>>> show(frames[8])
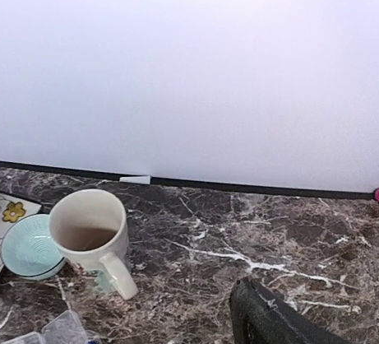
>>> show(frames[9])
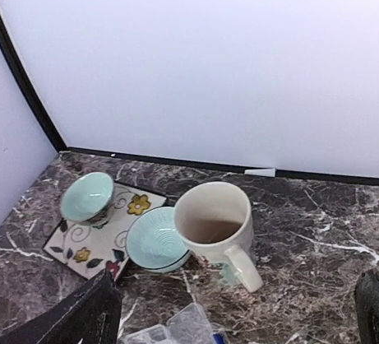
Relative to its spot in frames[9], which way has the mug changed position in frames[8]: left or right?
Left
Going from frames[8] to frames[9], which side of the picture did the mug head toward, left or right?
Right
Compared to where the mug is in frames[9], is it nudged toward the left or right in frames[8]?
Left
